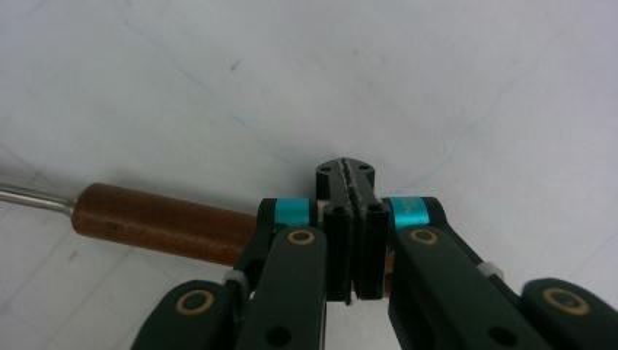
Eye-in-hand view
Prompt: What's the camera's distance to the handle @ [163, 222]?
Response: approx. 100 millimeters

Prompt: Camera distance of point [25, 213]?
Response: approx. 109 millimeters

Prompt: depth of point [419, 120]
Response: approx. 112 millimeters

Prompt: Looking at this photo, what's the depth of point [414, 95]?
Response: approx. 111 millimeters

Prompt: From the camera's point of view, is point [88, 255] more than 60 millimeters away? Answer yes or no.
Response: yes

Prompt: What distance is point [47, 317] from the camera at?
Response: approx. 116 millimeters

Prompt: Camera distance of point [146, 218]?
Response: approx. 100 millimeters

